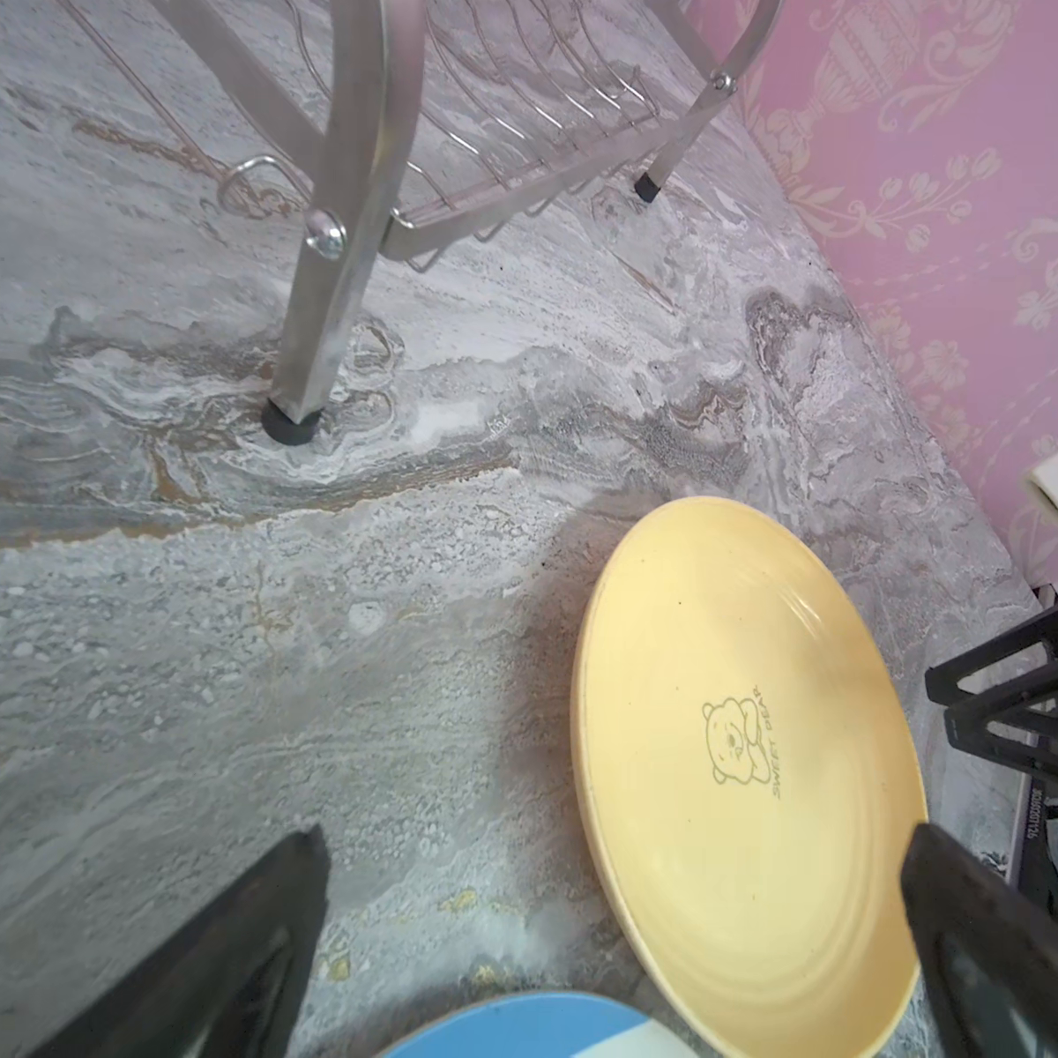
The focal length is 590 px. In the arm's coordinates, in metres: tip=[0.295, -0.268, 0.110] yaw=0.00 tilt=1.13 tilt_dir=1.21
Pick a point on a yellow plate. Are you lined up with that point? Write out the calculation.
Yellow plate: at (748, 773)
Spot straight below the gripper: (388, 883)
Gap right in the image ≈ 0.144 m
Gap up in the image ≈ 0.039 m
Image right, in the arm's axes = (cos(yaw), sin(yaw)) = (cos(0.00), sin(0.00)) = (1.000, 0.000)
Image up, in the arm's axes = (-sin(yaw), cos(yaw)) = (0.000, 1.000)
Move = gap right × image right + gap up × image up = 0.144 × (1.000, 0.000) + 0.039 × (0.000, 1.000) = (0.144, 0.039) m
Target = tip + move = (0.295, -0.268) + (0.144, 0.039) = (0.439, -0.229) m
Distance to move = √(0.144² + 0.039²) = 0.149 m
Lined up (within 0.02 m)? 0.149 ≥ 0.02, so no
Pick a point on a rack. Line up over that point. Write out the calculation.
Rack: at (547, 75)
Spot straight below the gripper: (388, 883)
Gap right in the image ≈ 0.019 m
Gap up in the image ≈ 0.432 m
Image right, in the arm's axes = (cos(yaw), sin(yaw)) = (cos(0.00), sin(0.00)) = (1.000, 0.000)
Image up, in the arm's axes = (-sin(yaw), cos(yaw)) = (0.000, 1.000)
Move = gap right × image right + gap up × image up = 0.019 × (1.000, 0.000) + 0.432 × (0.000, 1.000) = (0.019, 0.432) m
Target = tip + move = (0.295, -0.268) + (0.019, 0.432) = (0.314, 0.164) m
Distance to move = √(0.019² + 0.432²) = 0.432 m
Lined up already (within 0.02 m)? 0.432 ≥ 0.02, so no
